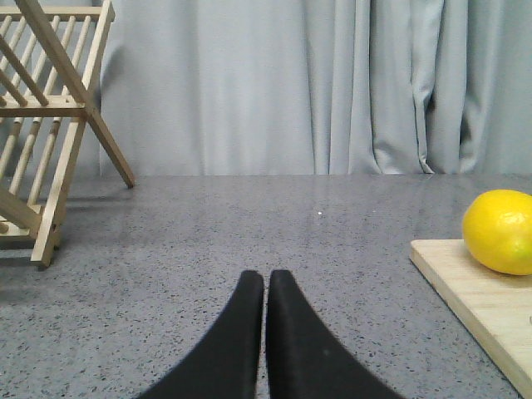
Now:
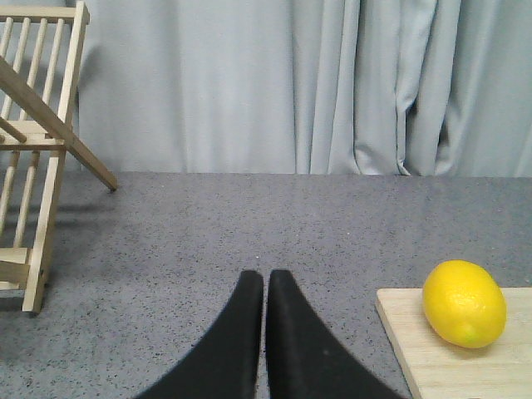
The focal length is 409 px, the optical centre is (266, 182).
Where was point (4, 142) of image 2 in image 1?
[27, 105]
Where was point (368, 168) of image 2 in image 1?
[389, 168]
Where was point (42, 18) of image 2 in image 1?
[71, 16]
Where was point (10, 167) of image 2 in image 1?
[30, 135]
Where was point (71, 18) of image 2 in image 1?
[97, 15]
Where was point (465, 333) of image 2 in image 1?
[516, 247]
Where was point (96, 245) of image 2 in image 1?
[112, 222]
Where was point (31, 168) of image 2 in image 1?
[50, 135]
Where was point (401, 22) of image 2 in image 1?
[411, 14]
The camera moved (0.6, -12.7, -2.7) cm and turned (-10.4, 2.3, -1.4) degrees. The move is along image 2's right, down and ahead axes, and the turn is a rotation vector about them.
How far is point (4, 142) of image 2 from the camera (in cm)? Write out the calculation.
Same point in image 1: (27, 105)
Lens distortion: small
Corrected for the turn = (27, 105) rotated by (10.4, -2.3, 1.4) degrees = (-7, 15)
Parallax in y = 15 - 142 = -127 px
Pixels from centre = 15 - 182 = -167 px
Depth = (focal length * move down - pixels from centre * move ahead) / parallax = (409 * (-12.7) - (-167) * (-2.7)) / (-127) = (-5194.3 - 450.9) / (-127) = -5645.2 / (-127) = 44.5 cm
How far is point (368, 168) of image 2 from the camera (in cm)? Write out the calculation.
Same point in image 1: (389, 168)
Lens distortion: small
Corrected for the turn = (389, 168) rotated by (10.4, -2.3, 1.4) degrees = (375, 96)
Parallax in y = 96 - 168 = -72 px
Pixels from centre = 96 - 182 = -86 px
Depth = (focal length * move down - pixels from centre * move ahead) / parallax = (409 * (-12.7) - (-86) * (-2.7)) / (-72) = (-5194.3 - 232.2) / (-72) = -5426.5 / (-72) = 75.4 cm
